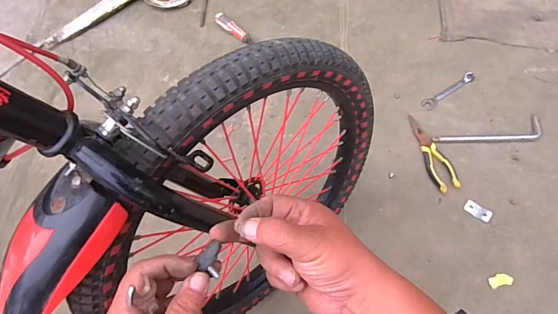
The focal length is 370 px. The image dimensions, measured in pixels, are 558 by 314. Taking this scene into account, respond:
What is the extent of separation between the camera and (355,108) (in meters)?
0.58

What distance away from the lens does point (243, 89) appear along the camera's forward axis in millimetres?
375

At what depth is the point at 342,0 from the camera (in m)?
1.00

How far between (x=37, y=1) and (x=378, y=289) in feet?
4.05

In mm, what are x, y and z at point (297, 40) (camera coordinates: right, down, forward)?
(22, -137, 424)

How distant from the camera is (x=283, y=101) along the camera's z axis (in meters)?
0.88

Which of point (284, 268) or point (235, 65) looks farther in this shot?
point (235, 65)

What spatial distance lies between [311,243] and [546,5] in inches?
42.84

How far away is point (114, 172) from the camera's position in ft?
1.02

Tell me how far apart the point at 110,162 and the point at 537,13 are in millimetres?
1111

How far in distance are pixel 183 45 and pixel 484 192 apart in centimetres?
82.6

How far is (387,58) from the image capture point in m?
0.93

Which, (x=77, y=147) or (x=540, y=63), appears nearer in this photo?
(x=77, y=147)

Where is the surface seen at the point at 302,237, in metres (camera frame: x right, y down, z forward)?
(0.019, 0.062, 0.293)

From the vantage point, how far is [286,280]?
12.44 inches

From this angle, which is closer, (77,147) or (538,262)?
(77,147)

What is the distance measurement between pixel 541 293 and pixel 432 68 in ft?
1.75

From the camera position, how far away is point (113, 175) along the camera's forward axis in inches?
12.29

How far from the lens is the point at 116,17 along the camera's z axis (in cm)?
103.5

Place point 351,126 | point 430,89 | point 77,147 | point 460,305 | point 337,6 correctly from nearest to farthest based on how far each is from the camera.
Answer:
point 77,147, point 351,126, point 460,305, point 430,89, point 337,6

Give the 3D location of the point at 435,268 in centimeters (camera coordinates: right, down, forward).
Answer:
(31.3, 22.0, 74.3)

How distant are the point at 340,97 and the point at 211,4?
0.67 meters

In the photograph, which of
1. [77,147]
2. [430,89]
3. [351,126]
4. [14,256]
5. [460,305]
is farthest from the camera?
[430,89]
